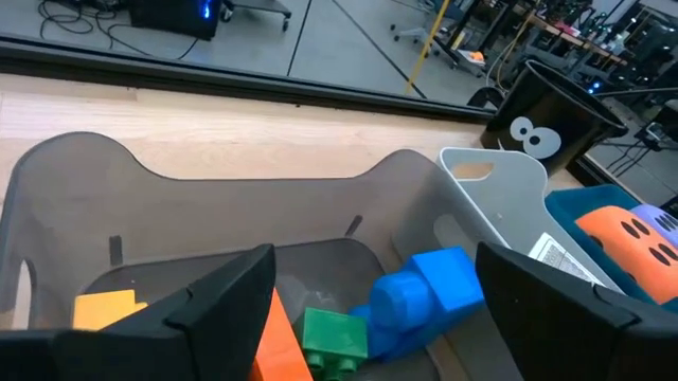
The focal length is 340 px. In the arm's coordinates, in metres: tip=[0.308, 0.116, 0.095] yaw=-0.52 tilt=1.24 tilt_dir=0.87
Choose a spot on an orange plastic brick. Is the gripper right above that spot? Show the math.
Orange plastic brick: at (278, 344)
Where the gripper would land: (292, 343)
Error right in the image ≈ -0.006 m
Error up in the image ≈ -0.002 m
Image right, in the arm's axes = (cos(yaw), sin(yaw)) = (cos(-0.52), sin(-0.52)) = (0.868, -0.497)
Image up, in the arm's axes = (-sin(yaw), cos(yaw)) = (0.497, 0.868)
Move = error right × image right + error up × image up = -0.006 × (0.868, -0.497) + (-0.002) × (0.497, 0.868) = (-0.006, 0.001) m
Target = tip + move = (0.308, 0.116) + (-0.006, 0.001) = (0.302, 0.117) m
Distance to move = √((-0.006)² + 0.001²) = 0.006 m
Lined up (within 0.02 m)? 0.006 < 0.02, so yes
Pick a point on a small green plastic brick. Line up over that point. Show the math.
Small green plastic brick: at (334, 339)
Where the gripper would land: (292, 343)
Error right in the image ≈ 0.022 m
Error up in the image ≈ 0.008 m
Image right, in the arm's axes = (cos(yaw), sin(yaw)) = (cos(-0.52), sin(-0.52)) = (0.868, -0.497)
Image up, in the arm's axes = (-sin(yaw), cos(yaw)) = (0.497, 0.868)
Move = error right × image right + error up × image up = 0.022 × (0.868, -0.497) + 0.008 × (0.497, 0.868) = (0.023, -0.004) m
Target = tip + move = (0.308, 0.116) + (0.023, -0.004) = (0.331, 0.112) m
Distance to move = √(0.023² + (-0.004)²) = 0.023 m
Lined up to begin with (within 0.02 m)? 0.023 ≥ 0.02, so no
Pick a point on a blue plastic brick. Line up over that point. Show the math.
Blue plastic brick: at (425, 296)
Where the gripper would land: (292, 343)
Error right in the image ≈ 0.055 m
Error up in the image ≈ 0.022 m
Image right, in the arm's axes = (cos(yaw), sin(yaw)) = (cos(-0.52), sin(-0.52)) = (0.868, -0.497)
Image up, in the arm's axes = (-sin(yaw), cos(yaw)) = (0.497, 0.868)
Move = error right × image right + error up × image up = 0.055 × (0.868, -0.497) + 0.022 × (0.497, 0.868) = (0.059, -0.008) m
Target = tip + move = (0.308, 0.116) + (0.059, -0.008) = (0.367, 0.108) m
Distance to move = √(0.059² + (-0.008)²) = 0.060 m
Lined up to begin with (within 0.02 m)? 0.060 ≥ 0.02, so no
